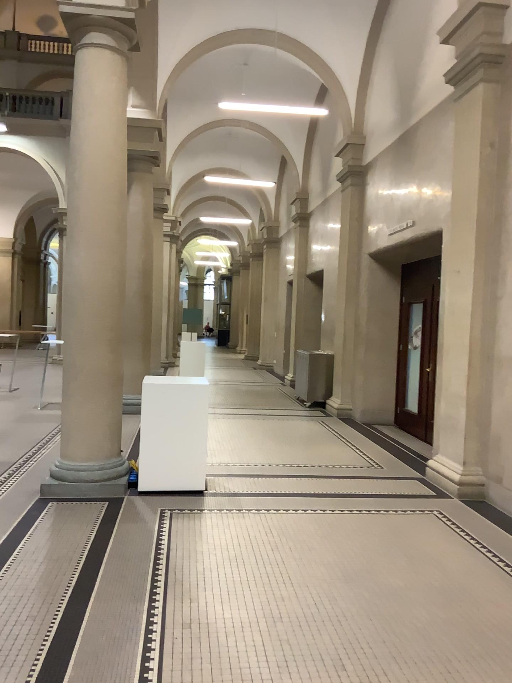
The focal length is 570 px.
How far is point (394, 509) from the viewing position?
16.0 feet

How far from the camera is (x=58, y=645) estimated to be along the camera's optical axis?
106 inches

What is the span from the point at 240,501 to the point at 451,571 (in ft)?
5.91

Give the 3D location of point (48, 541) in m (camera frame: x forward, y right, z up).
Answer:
(3.88, -1.41, -1.42)

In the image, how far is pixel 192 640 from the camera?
110 inches

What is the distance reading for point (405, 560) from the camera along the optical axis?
385 centimetres

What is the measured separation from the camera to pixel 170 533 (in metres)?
4.10

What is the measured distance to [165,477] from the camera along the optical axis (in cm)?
482

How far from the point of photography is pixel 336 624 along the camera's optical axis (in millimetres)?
3002

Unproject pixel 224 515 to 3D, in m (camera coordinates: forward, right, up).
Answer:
(4.53, -0.25, -1.44)

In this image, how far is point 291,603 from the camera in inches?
126

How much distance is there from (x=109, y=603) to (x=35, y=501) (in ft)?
5.90

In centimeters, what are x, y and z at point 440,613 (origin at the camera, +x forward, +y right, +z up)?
(316, 103, -155)

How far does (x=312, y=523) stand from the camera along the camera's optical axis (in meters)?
4.47
